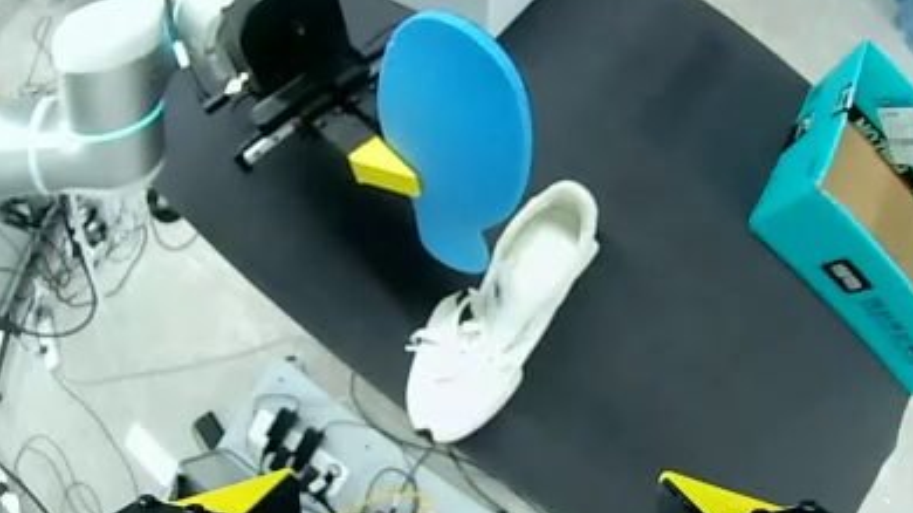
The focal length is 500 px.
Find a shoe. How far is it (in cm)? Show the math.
Pixel: (474, 345)
Edges: (413, 426), (594, 205)
Size in the image = sqrt((594 - 413)**2 + (426 - 205)**2) = 286 px
Physical size ~ 27.4 cm
Depth = focal length * physical size / size in the image = 500 * 27.4 / 286 = 47.9 cm
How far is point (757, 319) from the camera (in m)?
0.54
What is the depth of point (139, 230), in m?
1.32
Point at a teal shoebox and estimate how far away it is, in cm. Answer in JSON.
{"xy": [876, 209], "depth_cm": 55.2}
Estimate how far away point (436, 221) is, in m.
0.30
